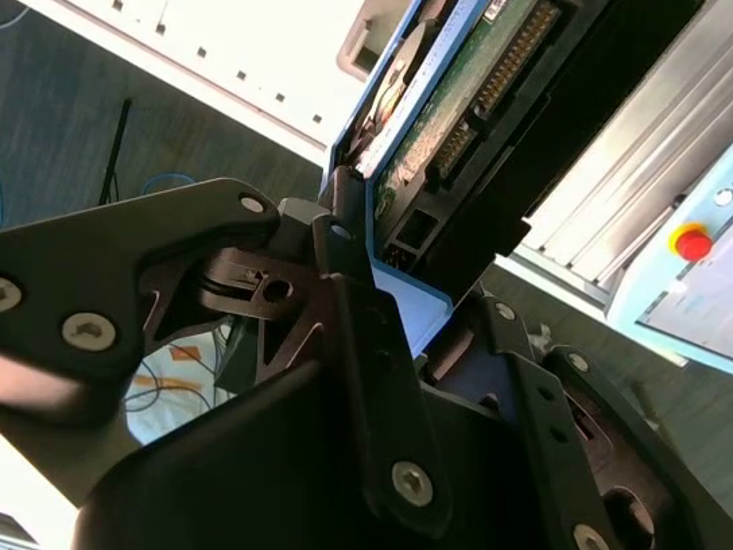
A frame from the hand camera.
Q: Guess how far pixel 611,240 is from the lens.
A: About 22.7 inches.
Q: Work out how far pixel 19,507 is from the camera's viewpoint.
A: About 2.6 inches.
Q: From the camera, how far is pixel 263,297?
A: About 4.5 inches.
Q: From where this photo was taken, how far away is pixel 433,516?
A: About 2.6 inches.
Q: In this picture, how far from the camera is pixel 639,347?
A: About 67.9 inches.
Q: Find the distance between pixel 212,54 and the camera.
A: About 18.9 inches.
